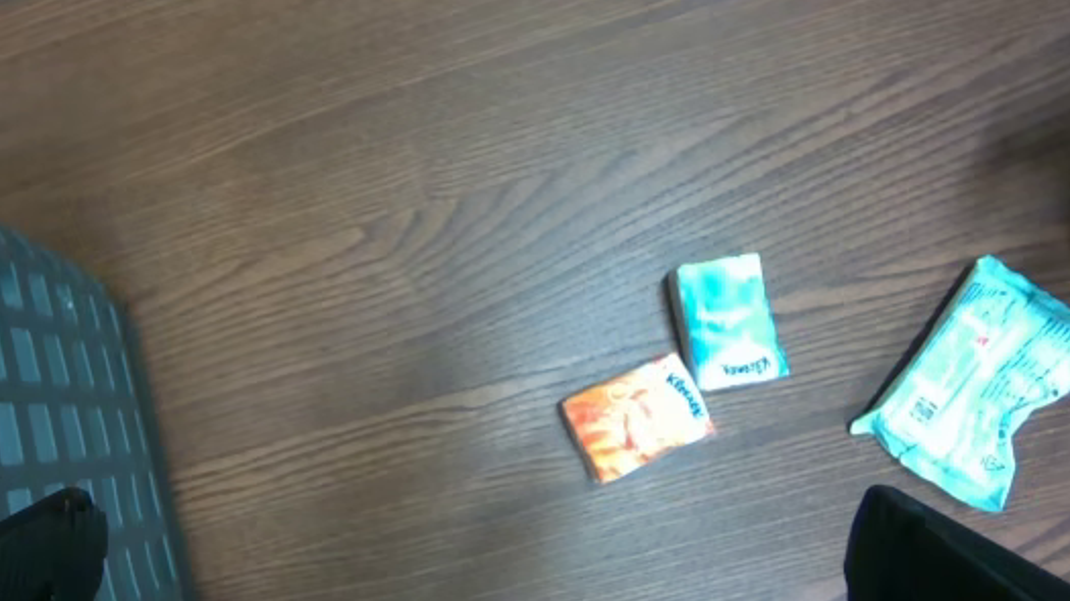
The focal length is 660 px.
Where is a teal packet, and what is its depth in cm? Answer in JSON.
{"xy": [1011, 351], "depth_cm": 37.0}
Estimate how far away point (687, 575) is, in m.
0.388
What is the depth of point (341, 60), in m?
0.465
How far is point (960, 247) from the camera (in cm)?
40.3
